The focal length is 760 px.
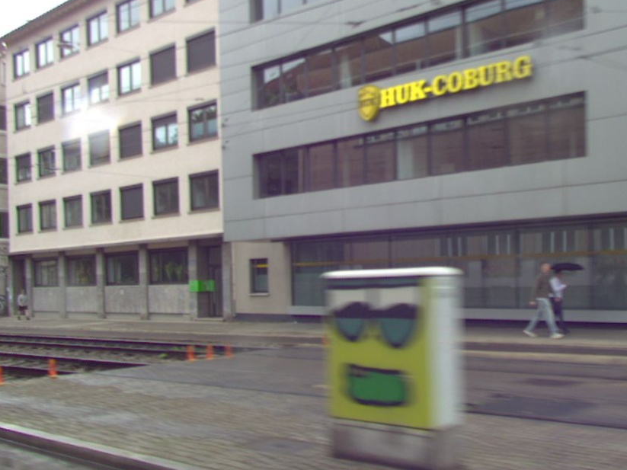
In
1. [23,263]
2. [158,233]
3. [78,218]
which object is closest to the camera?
[158,233]

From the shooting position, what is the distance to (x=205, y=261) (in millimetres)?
34743

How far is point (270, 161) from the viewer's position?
29515 millimetres

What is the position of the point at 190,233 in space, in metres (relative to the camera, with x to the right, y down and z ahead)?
(-5.44, -0.04, 34.91)

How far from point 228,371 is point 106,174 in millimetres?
31096

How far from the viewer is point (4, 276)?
51.2 m

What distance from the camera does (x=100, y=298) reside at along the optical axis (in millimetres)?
40310

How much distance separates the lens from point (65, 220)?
4389 centimetres

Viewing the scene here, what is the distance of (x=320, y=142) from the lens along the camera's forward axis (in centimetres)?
2608

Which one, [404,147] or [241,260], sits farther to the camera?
[241,260]

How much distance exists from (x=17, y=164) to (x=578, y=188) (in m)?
38.7

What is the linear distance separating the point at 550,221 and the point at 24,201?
34941 millimetres

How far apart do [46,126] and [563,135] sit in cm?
3182

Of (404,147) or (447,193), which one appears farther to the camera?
(404,147)

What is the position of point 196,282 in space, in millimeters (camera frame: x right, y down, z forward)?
(-5168, 2101, 34311)

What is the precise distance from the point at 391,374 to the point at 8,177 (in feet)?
143

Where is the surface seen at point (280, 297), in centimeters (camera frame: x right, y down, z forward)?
(-127, 246, 3053)

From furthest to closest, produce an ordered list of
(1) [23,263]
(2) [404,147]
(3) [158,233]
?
(1) [23,263]
(3) [158,233]
(2) [404,147]

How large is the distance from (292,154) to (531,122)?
924cm

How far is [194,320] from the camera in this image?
108 ft

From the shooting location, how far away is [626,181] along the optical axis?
56.9ft

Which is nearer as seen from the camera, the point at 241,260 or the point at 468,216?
the point at 468,216

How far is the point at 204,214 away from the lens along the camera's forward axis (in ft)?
112
